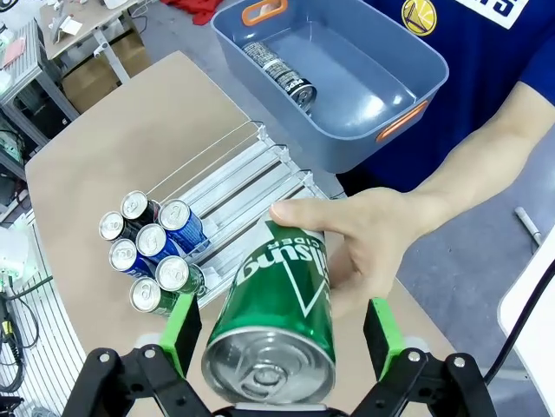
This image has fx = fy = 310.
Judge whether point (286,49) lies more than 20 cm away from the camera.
Yes.

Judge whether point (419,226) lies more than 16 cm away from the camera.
Yes.

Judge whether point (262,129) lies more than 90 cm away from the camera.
No.

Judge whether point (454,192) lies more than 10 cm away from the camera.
Yes.

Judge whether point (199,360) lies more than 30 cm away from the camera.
Yes.

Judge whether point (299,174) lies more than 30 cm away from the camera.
Yes.

